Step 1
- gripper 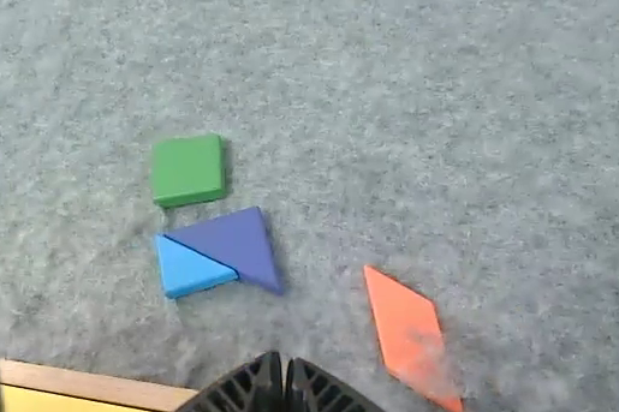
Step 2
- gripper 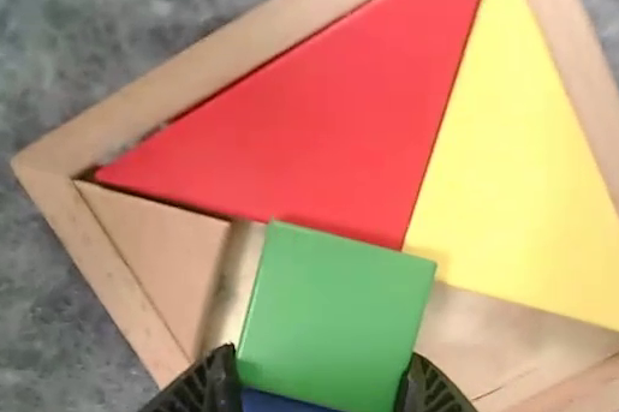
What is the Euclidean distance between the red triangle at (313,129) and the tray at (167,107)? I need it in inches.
1.3

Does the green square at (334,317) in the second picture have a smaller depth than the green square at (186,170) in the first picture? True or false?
True.

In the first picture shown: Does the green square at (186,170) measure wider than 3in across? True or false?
False.

